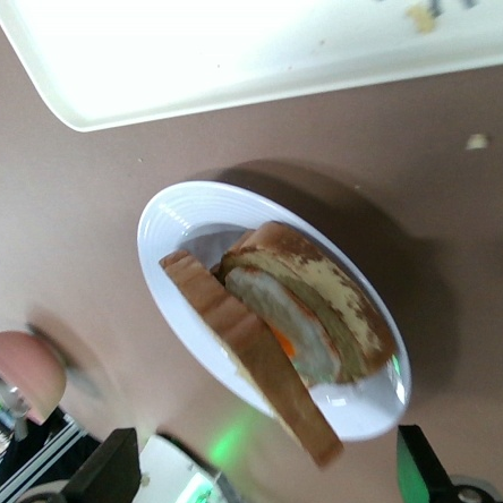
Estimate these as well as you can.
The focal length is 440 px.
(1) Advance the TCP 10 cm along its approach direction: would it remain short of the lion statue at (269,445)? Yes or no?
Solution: Not found.
(2) to reach the slice at (262,363) the gripper should move how much each direction in its frame
In centimetres, please. Digits only. Use signs: + is left and up and forward.
Solution: [+0.6, +1.0, +5.2]
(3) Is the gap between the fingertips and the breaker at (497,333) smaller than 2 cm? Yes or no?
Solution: Not visible.
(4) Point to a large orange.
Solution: No large orange in this image.
